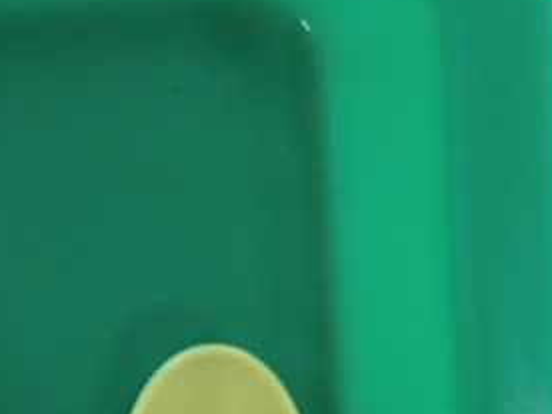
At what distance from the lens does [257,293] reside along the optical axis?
5.89 inches

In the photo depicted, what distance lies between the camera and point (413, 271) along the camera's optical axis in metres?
0.141

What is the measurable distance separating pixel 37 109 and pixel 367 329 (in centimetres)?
6.2

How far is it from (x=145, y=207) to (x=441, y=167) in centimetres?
4.5

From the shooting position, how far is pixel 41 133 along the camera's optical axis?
0.144m

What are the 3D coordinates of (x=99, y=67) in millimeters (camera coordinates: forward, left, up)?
(145, 27, 22)

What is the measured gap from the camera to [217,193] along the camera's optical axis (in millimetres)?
148

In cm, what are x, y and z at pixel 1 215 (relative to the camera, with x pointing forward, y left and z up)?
(14.3, 4.3, -0.1)

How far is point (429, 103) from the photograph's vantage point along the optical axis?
5.32 inches

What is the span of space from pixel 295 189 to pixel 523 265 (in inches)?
1.46

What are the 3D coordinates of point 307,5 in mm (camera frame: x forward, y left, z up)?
(148, -4, 31)

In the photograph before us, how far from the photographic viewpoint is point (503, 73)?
13.1 cm

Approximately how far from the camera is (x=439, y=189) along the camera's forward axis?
13.5cm

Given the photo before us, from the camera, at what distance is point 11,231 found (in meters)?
0.143

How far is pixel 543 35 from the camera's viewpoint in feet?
0.431

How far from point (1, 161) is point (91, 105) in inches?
0.65

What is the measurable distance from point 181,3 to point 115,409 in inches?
2.55

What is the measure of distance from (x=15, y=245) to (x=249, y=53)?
47 millimetres
